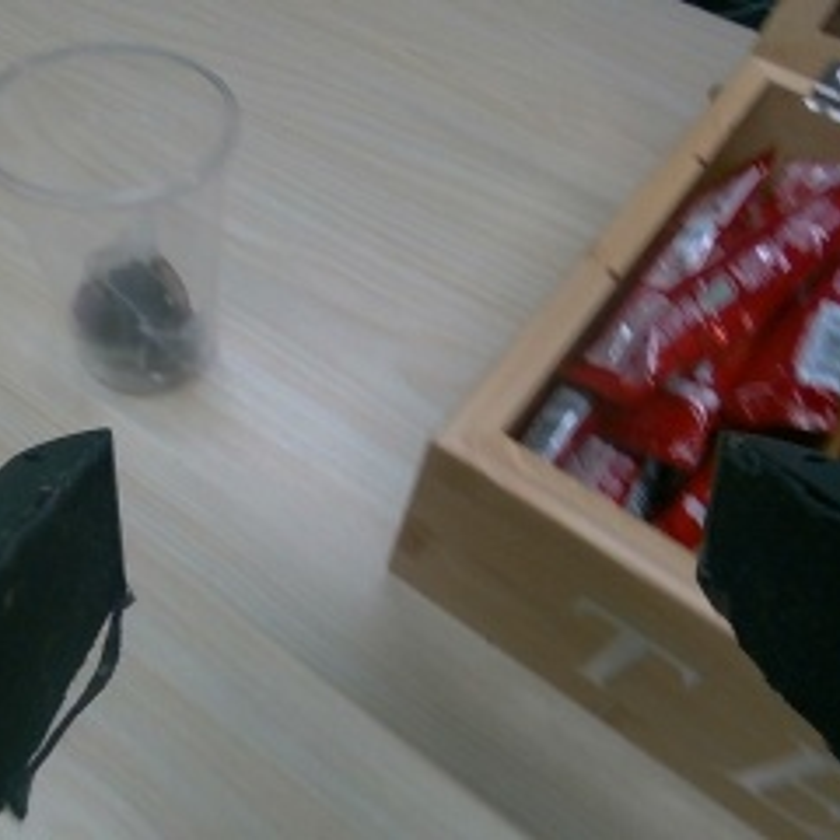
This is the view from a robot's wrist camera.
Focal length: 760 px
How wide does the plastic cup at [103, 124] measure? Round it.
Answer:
around 6 centimeters
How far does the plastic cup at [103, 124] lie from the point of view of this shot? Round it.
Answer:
around 24 centimeters
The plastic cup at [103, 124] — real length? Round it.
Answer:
around 10 centimeters
